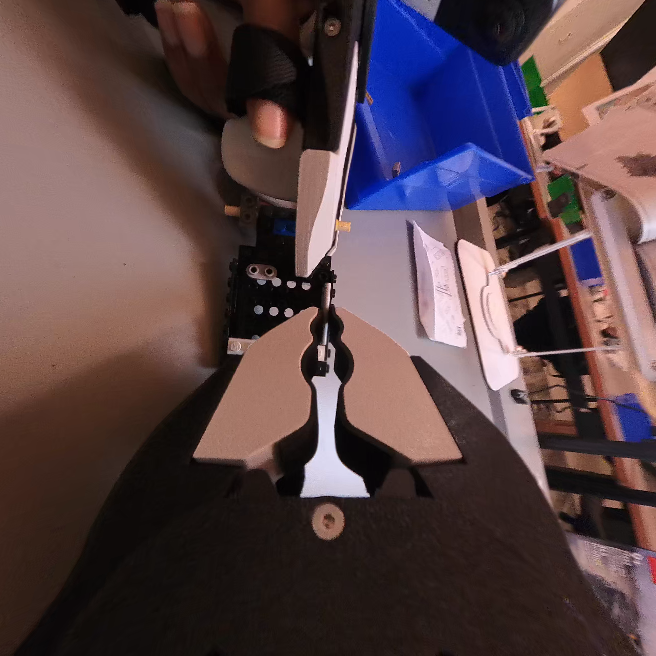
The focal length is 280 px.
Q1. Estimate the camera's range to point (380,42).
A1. 31.2cm

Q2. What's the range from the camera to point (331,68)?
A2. 9.9cm

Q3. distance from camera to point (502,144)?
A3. 36.3cm

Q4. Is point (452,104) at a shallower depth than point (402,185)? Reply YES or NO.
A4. NO

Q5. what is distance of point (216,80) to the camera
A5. 13.2cm

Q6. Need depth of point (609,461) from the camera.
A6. 123.5cm

